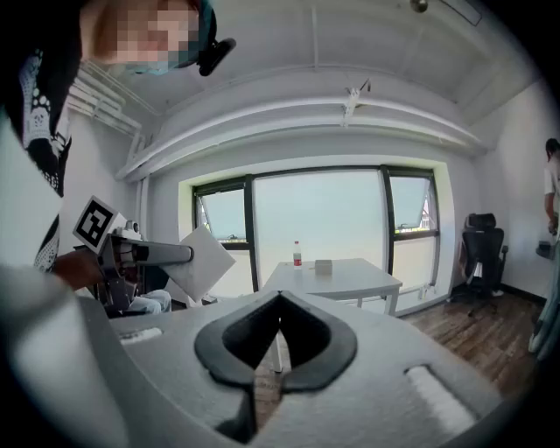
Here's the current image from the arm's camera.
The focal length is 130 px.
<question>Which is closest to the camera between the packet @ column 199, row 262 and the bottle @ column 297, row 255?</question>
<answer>packet</answer>
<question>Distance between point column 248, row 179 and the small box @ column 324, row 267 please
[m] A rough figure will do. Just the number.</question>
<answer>1.3</answer>
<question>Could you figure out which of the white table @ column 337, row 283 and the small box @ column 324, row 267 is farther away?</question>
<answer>small box</answer>
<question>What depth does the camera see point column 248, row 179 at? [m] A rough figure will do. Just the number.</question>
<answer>1.6</answer>
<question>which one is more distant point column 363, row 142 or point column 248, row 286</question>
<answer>point column 248, row 286</answer>
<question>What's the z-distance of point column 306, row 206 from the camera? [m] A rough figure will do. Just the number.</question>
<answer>1.5</answer>
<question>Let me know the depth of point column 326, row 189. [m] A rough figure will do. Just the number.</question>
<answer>1.5</answer>
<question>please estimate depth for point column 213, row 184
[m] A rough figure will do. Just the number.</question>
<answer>1.7</answer>
